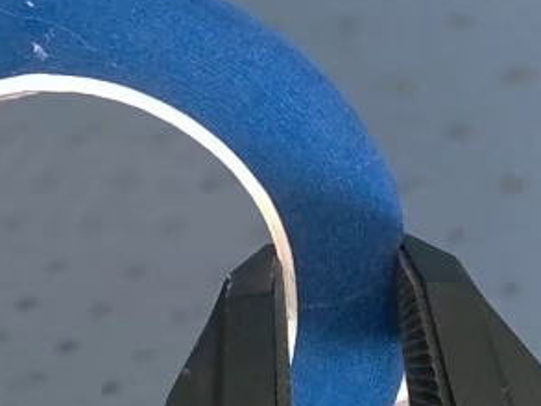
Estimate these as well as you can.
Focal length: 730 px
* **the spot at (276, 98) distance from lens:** 0.119 m
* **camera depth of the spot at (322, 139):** 0.121 m
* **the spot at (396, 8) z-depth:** 0.252 m
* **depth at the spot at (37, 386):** 0.349 m
